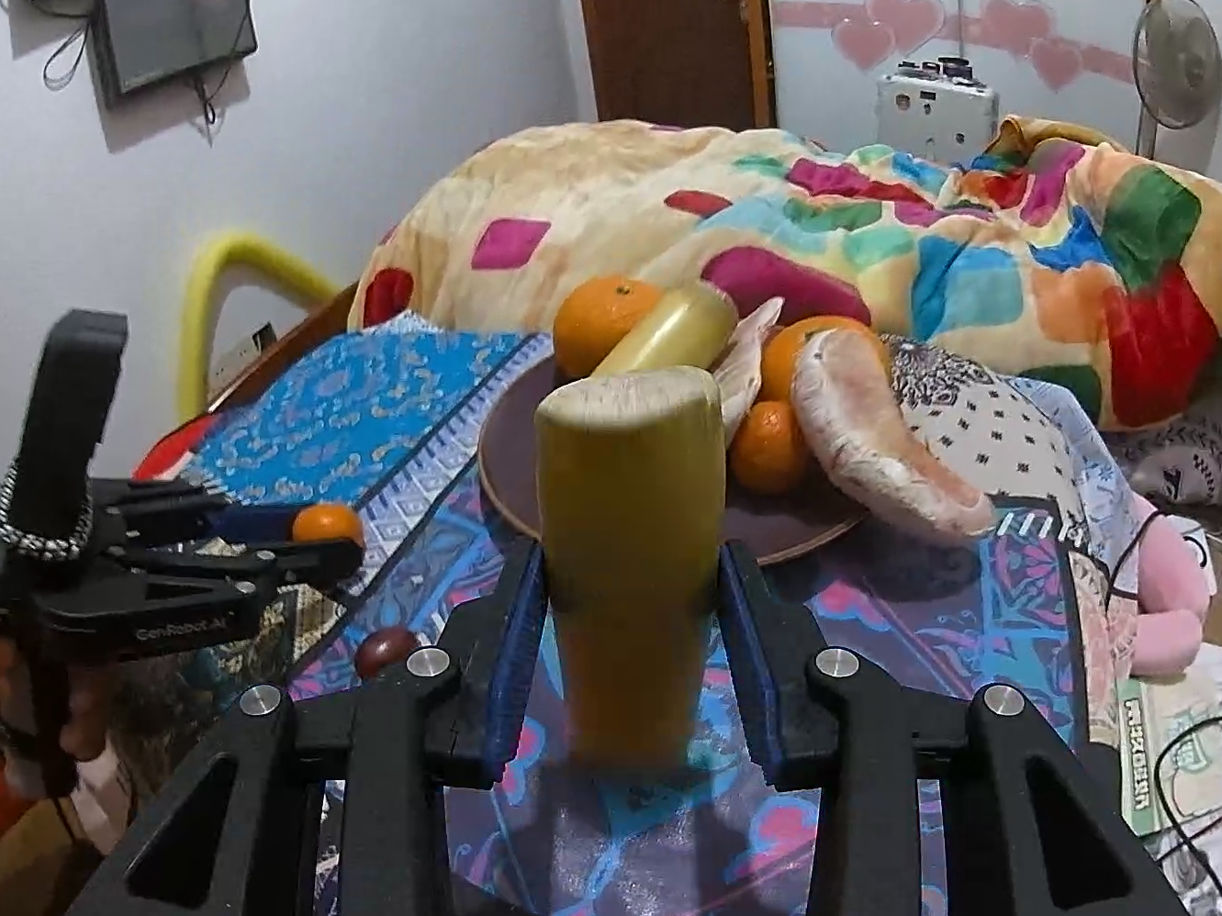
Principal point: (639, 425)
[request] Relative to the camera, where is the banana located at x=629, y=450? Axes are x right, y down, z forward; units are centimetres.
[reply] (0.1, 0.5, 9.4)
